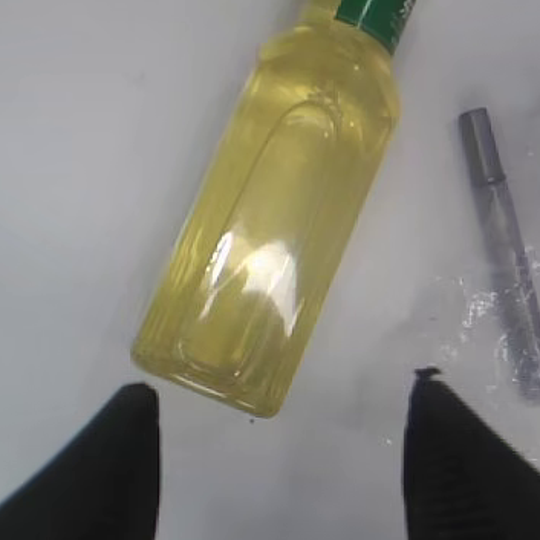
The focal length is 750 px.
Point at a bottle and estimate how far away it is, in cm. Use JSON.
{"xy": [234, 308], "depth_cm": 26.8}
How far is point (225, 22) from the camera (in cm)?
32.8
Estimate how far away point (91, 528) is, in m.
0.081
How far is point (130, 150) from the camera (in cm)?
32.0
